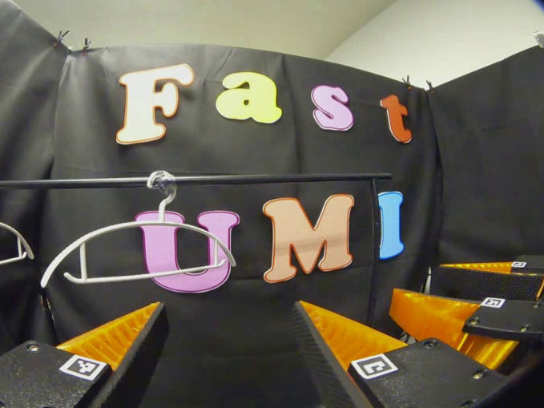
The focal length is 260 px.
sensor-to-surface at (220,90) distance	76.0cm
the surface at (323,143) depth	84.6cm
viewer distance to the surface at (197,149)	71.3cm
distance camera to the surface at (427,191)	87.6cm
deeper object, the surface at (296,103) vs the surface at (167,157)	the surface at (296,103)
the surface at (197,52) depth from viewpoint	76.8cm
